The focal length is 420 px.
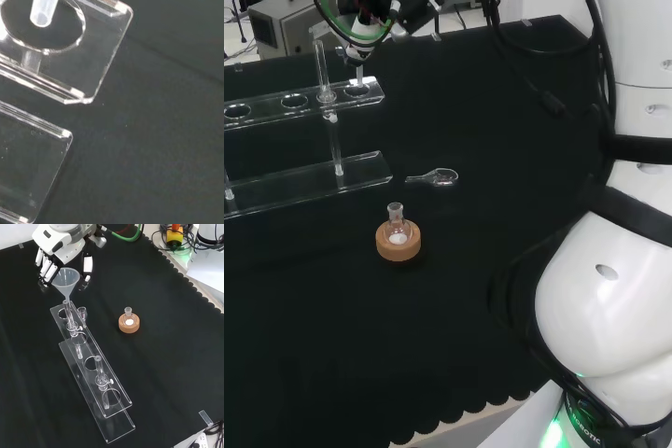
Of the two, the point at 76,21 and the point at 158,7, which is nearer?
the point at 76,21

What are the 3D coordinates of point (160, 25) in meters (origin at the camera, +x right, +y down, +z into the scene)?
(0.060, -0.108, 0.526)

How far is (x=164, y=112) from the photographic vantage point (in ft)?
1.50

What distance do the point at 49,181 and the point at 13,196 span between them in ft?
0.11

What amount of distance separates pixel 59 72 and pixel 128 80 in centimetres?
25.7

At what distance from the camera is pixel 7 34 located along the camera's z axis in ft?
0.72

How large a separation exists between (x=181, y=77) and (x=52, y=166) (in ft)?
0.64

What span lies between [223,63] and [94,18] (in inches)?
12.69

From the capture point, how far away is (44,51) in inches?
8.60

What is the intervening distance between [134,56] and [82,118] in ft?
0.36

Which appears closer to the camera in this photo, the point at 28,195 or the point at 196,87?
the point at 28,195

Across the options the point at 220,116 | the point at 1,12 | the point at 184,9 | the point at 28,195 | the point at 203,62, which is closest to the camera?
the point at 1,12

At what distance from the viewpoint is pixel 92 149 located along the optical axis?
0.41 metres

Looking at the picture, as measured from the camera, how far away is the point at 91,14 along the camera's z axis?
9.46 inches

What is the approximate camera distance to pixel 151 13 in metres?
0.53

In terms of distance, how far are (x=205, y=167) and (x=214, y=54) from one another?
162mm

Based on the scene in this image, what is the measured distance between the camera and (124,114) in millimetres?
441

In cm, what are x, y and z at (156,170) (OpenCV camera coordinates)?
(4.4, 5.8, 41.9)

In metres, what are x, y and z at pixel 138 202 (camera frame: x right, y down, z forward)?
(0.025, 0.085, 0.396)

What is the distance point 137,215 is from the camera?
1.277 feet

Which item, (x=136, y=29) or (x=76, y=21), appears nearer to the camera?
(x=76, y=21)

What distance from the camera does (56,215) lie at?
0.37 meters

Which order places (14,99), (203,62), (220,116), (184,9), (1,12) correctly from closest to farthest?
(1,12) < (14,99) < (220,116) < (203,62) < (184,9)
